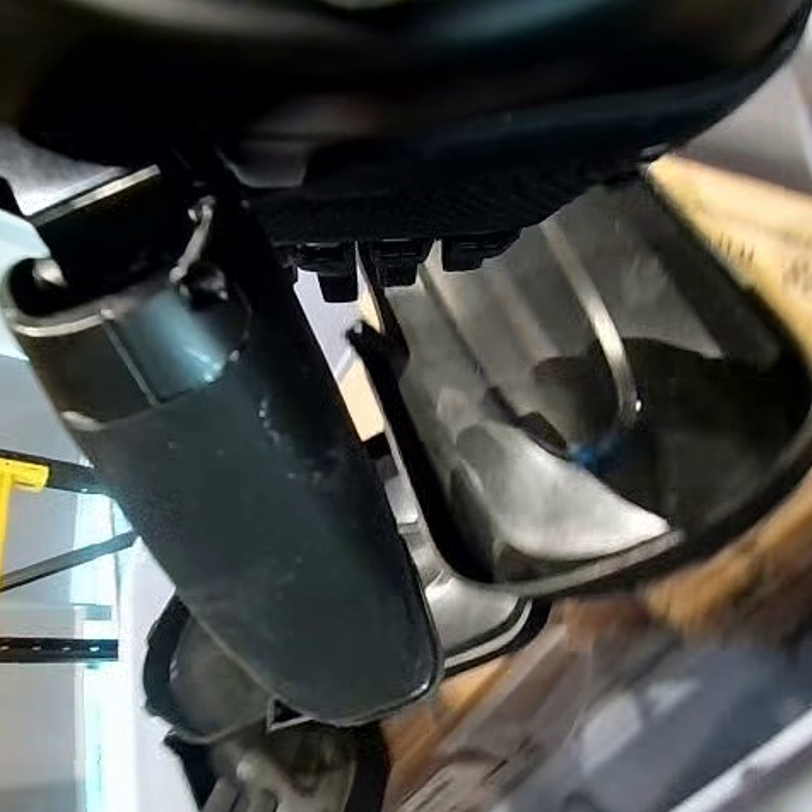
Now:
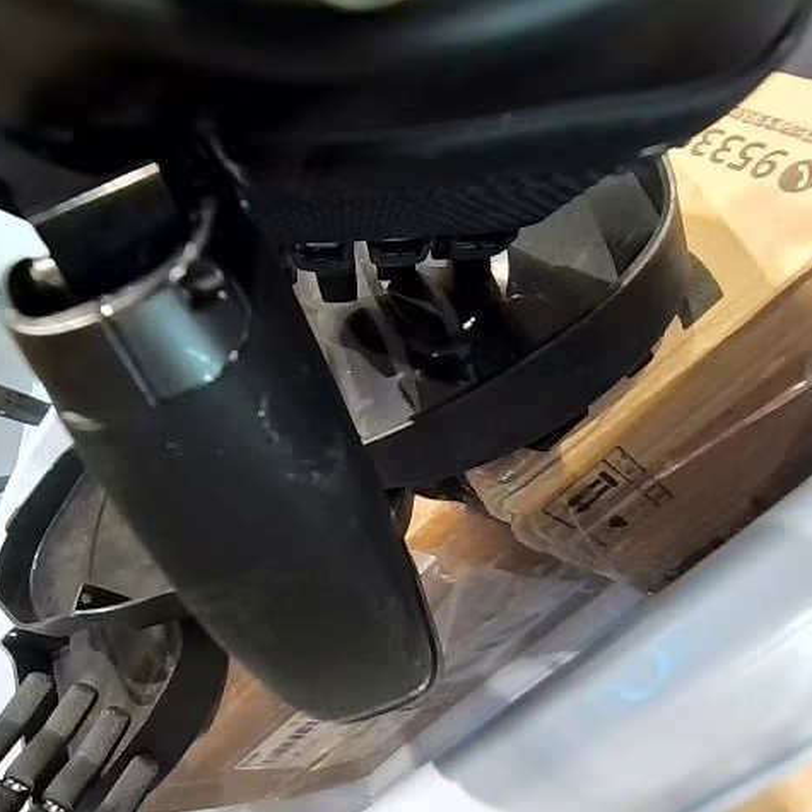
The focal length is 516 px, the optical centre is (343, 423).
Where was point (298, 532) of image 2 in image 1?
on the gripper
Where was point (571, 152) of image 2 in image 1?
on the gripper
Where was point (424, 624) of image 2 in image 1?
on the gripper
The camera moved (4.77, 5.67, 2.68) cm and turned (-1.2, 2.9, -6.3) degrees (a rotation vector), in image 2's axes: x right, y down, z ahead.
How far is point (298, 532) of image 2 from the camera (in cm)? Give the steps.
In image 1: it moves with the camera, so can't triangulate
Estimated depth ≈ 6.7 cm
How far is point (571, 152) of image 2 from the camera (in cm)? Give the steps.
In image 1: it moves with the camera, so can't triangulate
Estimated depth ≈ 5.1 cm
